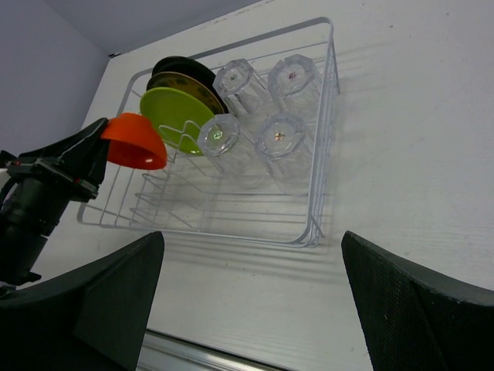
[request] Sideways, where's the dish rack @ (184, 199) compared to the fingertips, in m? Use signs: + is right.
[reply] -0.125
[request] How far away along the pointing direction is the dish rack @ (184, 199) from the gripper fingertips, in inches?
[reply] 10.2
